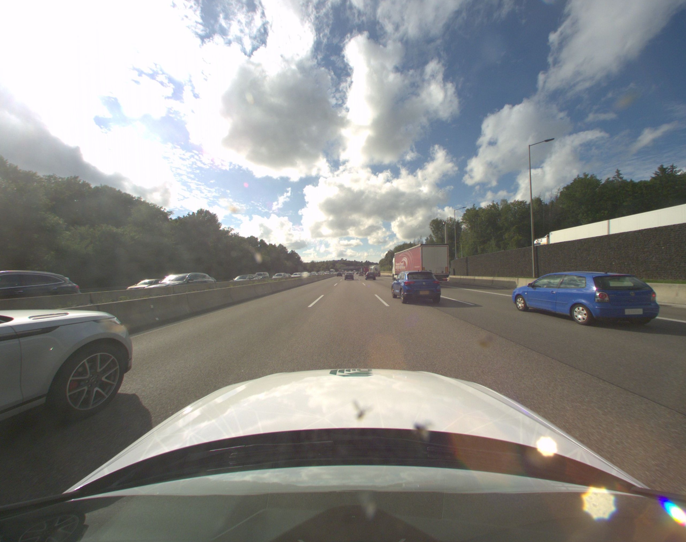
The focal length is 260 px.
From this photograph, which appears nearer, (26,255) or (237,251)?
(26,255)

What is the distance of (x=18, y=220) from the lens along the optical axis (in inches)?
1093

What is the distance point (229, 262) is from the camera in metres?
73.1

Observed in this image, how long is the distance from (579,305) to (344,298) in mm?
10245

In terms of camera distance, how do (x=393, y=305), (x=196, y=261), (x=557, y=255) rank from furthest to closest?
(x=196, y=261) > (x=557, y=255) > (x=393, y=305)

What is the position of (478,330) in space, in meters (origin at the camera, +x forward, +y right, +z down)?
(6.41, 3.35, 1.47)

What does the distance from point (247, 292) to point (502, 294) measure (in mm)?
15308

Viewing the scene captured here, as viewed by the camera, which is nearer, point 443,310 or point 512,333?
point 512,333

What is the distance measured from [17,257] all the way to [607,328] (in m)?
44.9

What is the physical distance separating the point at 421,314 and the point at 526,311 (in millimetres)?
3943

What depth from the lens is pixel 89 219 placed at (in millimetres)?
53746

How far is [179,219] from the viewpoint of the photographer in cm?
6261

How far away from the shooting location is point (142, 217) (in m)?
49.4

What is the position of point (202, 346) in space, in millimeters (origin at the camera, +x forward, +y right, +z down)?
(5535, -2975, 1574)

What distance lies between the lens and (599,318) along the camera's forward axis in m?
6.44

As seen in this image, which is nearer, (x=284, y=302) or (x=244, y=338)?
(x=244, y=338)

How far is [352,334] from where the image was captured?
642cm

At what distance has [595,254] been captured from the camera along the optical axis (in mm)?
17396

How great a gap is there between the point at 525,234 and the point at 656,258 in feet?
234

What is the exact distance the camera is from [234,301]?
44.9 ft

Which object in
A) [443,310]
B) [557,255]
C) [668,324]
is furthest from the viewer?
[557,255]

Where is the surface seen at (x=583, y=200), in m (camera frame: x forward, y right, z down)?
(64.32, 60.52, -17.54)

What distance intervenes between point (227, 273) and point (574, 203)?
95591 millimetres
